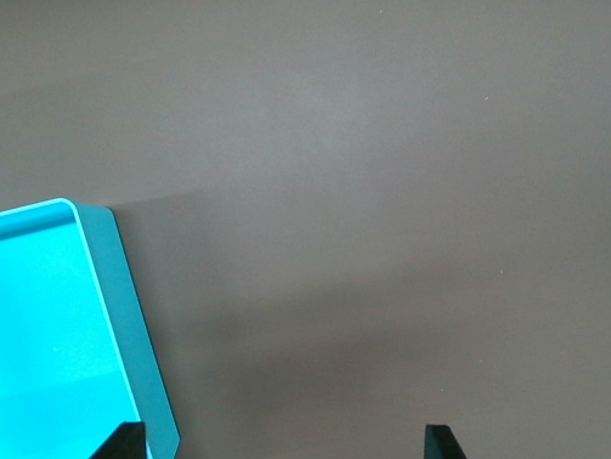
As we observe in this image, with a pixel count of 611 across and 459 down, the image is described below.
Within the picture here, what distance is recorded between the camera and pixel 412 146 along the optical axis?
532 mm

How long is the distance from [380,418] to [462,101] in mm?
383

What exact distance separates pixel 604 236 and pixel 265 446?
475 mm

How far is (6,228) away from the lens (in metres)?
0.52

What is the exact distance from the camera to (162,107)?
0.53 meters

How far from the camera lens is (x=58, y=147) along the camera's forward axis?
0.54m

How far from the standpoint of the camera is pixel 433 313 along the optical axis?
54.7cm

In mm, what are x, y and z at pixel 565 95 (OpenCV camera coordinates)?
(292, -150, 526)

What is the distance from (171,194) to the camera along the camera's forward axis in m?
0.54

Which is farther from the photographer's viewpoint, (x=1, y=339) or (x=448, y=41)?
(x=1, y=339)

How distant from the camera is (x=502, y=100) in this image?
52.7 centimetres

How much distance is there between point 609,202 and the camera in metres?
0.53

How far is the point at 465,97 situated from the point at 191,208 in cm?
33.2

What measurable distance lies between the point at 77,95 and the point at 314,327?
0.37m

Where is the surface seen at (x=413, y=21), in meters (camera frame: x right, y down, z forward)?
(0.118, -0.227, 0.522)

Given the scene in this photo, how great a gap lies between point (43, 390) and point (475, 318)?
525 millimetres

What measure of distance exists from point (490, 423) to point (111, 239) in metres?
0.49

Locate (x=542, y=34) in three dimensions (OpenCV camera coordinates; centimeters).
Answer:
(26.2, -21.5, 52.1)

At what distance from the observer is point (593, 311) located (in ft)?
1.79
